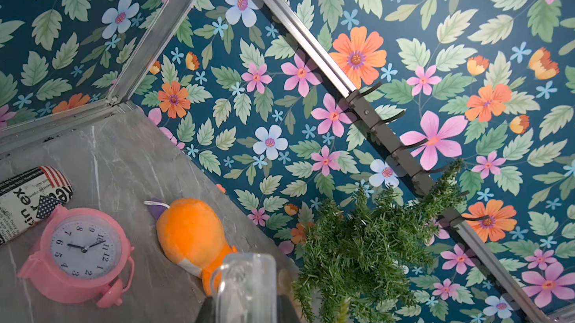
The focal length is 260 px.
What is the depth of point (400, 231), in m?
0.438
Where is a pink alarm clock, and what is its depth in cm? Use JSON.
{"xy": [82, 251], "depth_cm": 32.9}
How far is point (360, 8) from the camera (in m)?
0.539
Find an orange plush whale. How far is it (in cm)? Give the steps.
Location: (195, 245)
Edge pixels: (165, 254), (221, 224)
Apparent span = √((221 - 165)² + (254 - 224)²) = 64 px
Real span ≈ 9.9 cm
Depth = focal length × real span / apparent span = 260 × 9.9 / 64 = 40.2 cm
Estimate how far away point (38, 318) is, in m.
0.289
